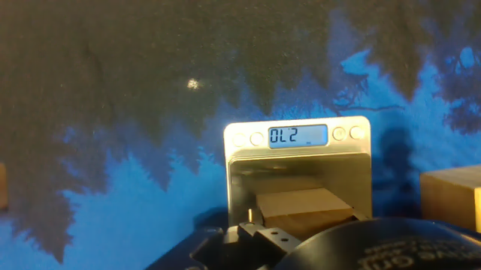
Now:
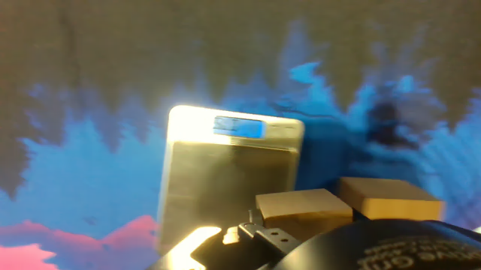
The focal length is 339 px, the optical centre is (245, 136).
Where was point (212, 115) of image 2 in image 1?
[265, 128]
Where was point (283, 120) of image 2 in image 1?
[347, 119]
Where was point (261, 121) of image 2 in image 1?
[322, 125]
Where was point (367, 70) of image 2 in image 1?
[423, 49]
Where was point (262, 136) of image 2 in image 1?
[327, 141]
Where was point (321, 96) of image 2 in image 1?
[380, 86]
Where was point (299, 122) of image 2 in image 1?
[364, 119]
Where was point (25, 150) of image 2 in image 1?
[67, 203]
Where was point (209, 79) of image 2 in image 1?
[255, 90]
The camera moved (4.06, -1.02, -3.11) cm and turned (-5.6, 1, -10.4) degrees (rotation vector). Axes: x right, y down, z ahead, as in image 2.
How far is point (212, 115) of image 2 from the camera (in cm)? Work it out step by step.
In image 1: (265, 128)
Lens distortion: small
Without the rotation = (265, 128) rotated by (5.6, -1, 10.4) degrees = (263, 98)
Disparity in x = 263 − 212 = 51 px
Pixels from centre = 263 − 245 = 18 px
Depth = (focal length × move right − pixels from centre × move ahead) ÷ disparity = (339 × 4.06 − 18 × (-3.11)) ÷ 51 = (1376.34 − (-55.98)) ÷ 51 = 1432.32 ÷ 51 = 28.1 cm
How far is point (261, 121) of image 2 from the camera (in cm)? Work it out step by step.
In image 1: (322, 125)
Lens distortion: small
Without the rotation = (322, 125) rotated by (5.6, -1, 10.4) degrees = (320, 106)
Disparity in x = 320 − 261 = 59 px
Pixels from centre = 320 − 245 = 75 px
Depth = (focal length × move right − pixels from centre × move ahead) ÷ disparity = (339 × 4.06 − 75 × (-3.11)) ÷ 59 = (1376.34 − (-233.25)) ÷ 59 = 1609.59 ÷ 59 = 27.3 cm
